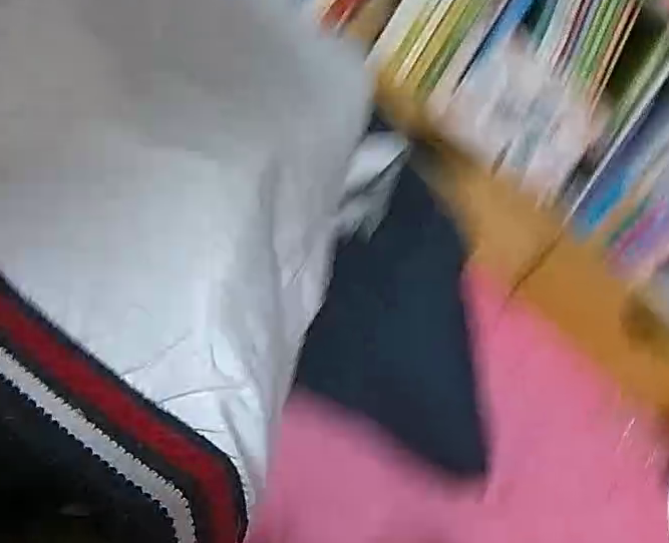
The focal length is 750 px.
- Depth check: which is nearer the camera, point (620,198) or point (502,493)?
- Point (502,493).
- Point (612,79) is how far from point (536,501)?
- 42.8 cm.
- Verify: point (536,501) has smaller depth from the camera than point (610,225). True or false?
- True.
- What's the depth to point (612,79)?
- 62.6 cm.
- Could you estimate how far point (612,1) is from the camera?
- 61.0 cm.
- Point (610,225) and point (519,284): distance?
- 9.5 cm.
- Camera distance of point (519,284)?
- 61.0 cm.
